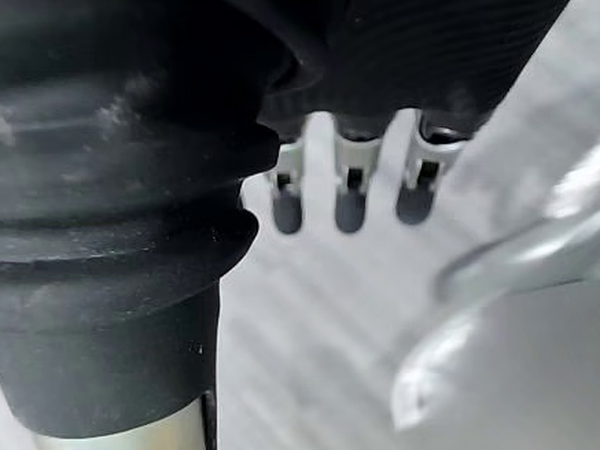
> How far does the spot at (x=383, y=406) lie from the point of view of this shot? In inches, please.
22.3 in from the camera.
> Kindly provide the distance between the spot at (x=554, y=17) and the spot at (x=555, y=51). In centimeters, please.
~52.6 cm
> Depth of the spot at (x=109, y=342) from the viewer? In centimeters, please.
Looks like 5.6 cm.
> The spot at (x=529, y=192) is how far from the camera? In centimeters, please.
It's roughly 53.3 cm from the lens.
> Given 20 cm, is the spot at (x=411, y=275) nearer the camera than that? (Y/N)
N
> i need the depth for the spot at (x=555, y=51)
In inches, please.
Estimated at 21.1 in.
